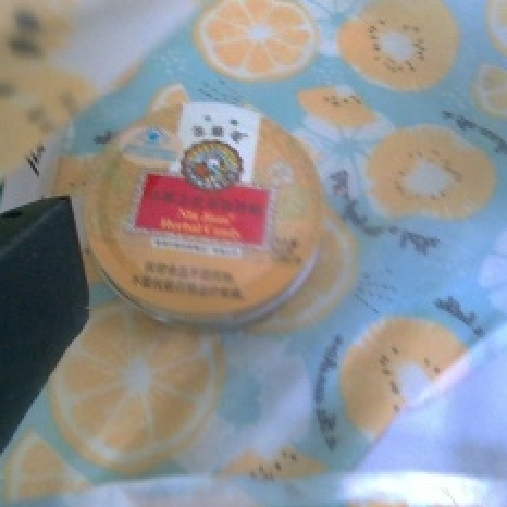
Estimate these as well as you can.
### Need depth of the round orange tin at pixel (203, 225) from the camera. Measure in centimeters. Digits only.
13.8

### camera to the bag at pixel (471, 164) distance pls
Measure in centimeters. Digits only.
17.2

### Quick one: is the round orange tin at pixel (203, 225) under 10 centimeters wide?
Yep.

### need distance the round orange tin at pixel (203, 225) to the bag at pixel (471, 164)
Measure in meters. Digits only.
0.101

